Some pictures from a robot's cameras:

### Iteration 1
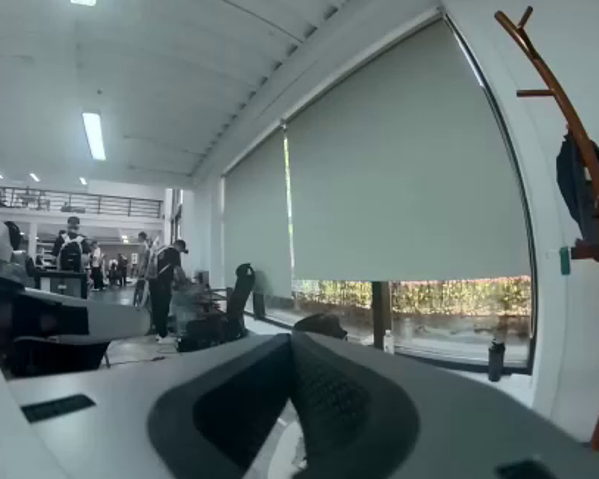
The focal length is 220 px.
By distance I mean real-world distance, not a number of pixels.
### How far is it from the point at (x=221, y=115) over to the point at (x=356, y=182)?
Approx. 2.07m


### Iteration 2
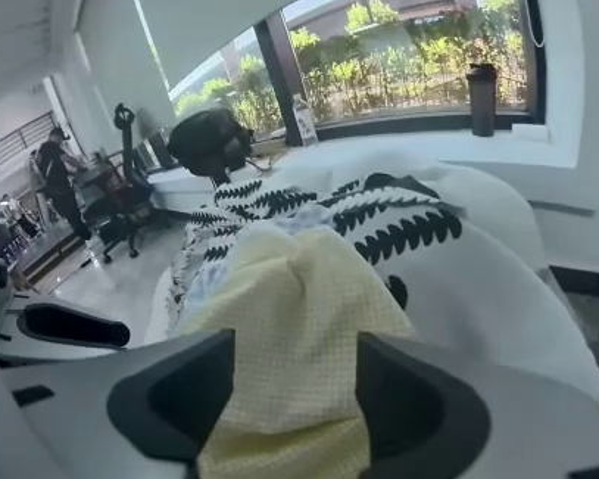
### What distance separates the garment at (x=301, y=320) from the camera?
Approx. 0.20m

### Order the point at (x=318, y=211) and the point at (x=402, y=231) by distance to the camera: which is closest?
The point at (x=402, y=231)

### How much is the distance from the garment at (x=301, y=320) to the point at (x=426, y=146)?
Approx. 0.62m

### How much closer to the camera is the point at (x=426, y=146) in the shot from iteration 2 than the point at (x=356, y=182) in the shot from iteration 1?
0.95m

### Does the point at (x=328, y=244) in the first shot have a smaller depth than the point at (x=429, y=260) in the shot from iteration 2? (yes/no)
No

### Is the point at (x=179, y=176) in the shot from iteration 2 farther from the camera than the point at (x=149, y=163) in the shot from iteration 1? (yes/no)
No

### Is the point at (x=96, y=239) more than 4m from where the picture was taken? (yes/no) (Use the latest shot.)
No

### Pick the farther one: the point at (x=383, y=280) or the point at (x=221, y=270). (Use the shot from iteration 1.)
The point at (x=221, y=270)

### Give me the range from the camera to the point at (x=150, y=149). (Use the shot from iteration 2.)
Approx. 2.09m

